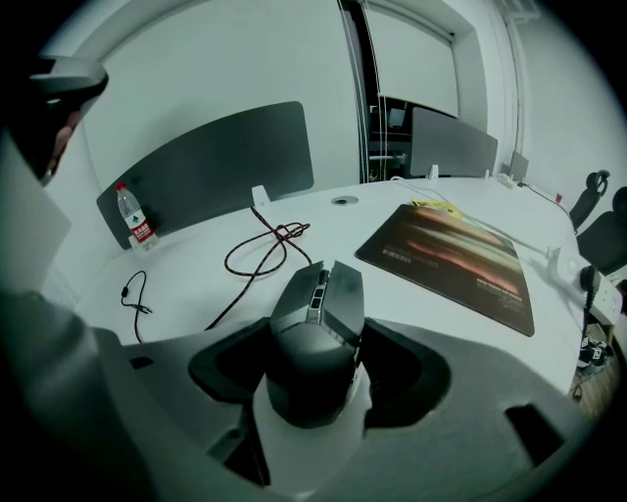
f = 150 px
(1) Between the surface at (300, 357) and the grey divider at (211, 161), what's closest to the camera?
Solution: The surface at (300, 357).
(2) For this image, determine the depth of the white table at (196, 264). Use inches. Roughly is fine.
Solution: 9 in.
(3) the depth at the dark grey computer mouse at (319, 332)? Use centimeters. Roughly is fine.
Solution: 9 cm.
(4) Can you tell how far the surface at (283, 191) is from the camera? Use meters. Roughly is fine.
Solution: 0.40 m.
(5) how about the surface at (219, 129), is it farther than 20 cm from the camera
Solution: Yes.
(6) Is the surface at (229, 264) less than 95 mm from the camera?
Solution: No.
